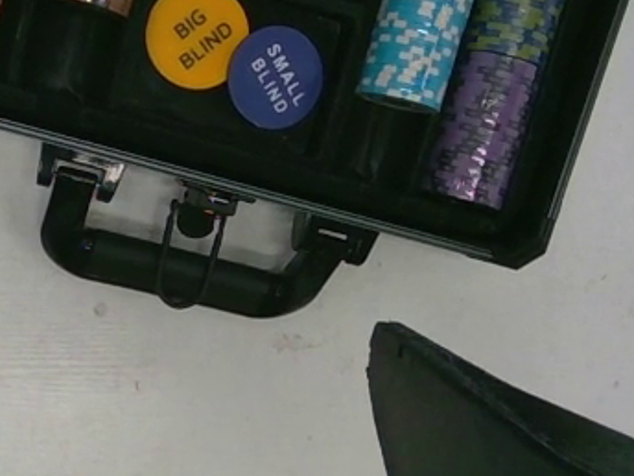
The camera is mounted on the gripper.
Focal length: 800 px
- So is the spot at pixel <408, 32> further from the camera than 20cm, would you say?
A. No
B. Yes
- B.
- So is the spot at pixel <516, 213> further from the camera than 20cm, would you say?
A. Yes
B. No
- A.
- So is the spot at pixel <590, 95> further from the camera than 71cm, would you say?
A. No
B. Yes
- A.
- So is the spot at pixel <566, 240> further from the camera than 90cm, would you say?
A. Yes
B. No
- B.
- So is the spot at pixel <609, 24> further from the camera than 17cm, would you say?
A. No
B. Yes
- B.
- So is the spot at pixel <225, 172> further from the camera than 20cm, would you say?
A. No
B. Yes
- B.
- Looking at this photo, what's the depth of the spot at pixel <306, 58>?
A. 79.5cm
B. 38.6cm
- B.
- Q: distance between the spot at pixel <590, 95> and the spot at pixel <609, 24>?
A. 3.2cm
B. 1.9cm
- A.
